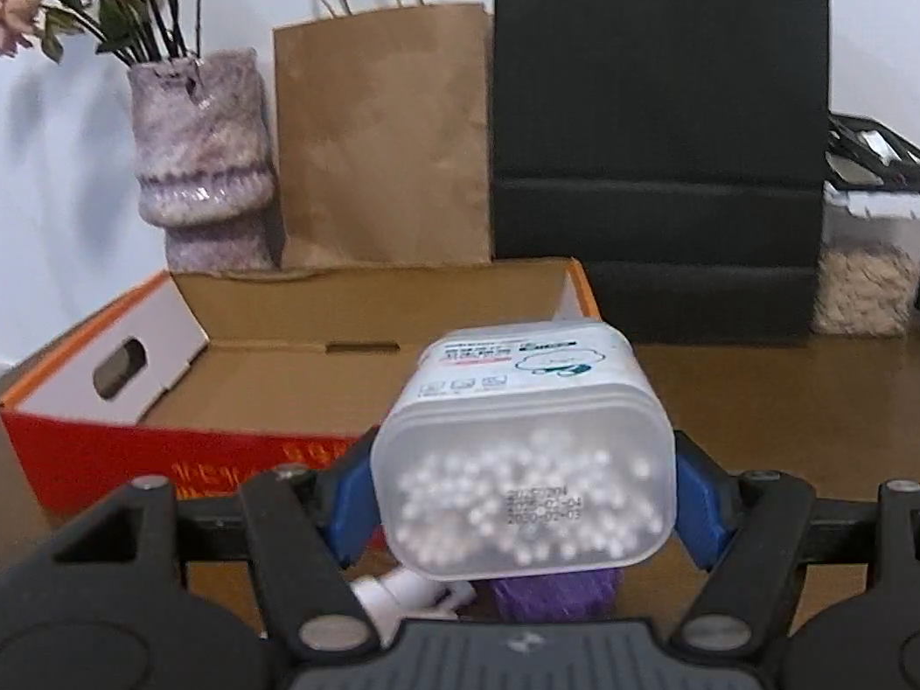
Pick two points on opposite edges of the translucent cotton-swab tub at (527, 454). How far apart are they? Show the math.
Actual size ≈ 5.4 cm
Edges: (371, 463), (673, 437)
Size in the image = √((673 - 371)² + (463 - 437)²) = 303 px
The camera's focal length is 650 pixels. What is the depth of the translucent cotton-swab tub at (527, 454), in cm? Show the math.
Depth = focal length · actual size / size in the image = 650 · 5.4 / 303 = 11.6 cm
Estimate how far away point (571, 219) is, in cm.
49.2
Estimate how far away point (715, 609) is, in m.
0.061
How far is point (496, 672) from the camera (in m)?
0.050
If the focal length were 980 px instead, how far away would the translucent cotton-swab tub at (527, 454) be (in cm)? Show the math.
Depth = focal length · actual size / size in the image = 980 · 5.4 / 303 = 17.5 cm
